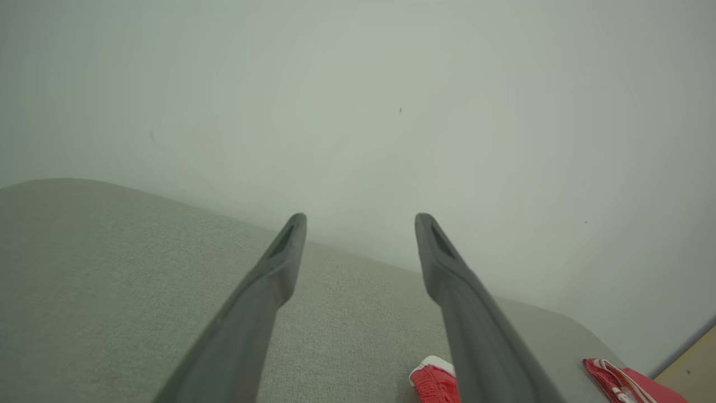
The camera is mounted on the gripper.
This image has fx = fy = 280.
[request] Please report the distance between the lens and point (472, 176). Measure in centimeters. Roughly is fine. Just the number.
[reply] 57
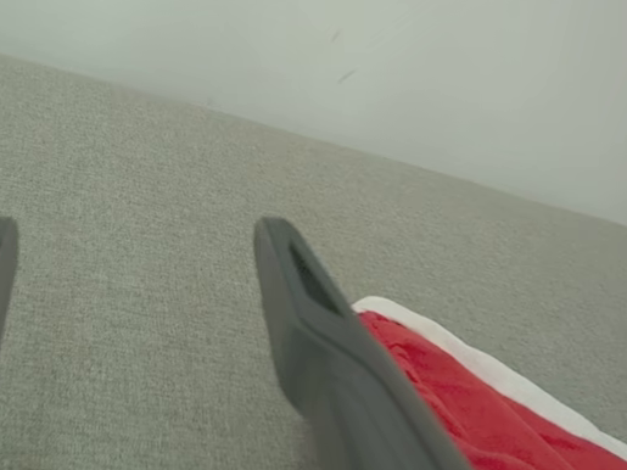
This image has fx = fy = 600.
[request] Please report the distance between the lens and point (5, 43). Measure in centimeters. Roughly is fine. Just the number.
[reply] 46
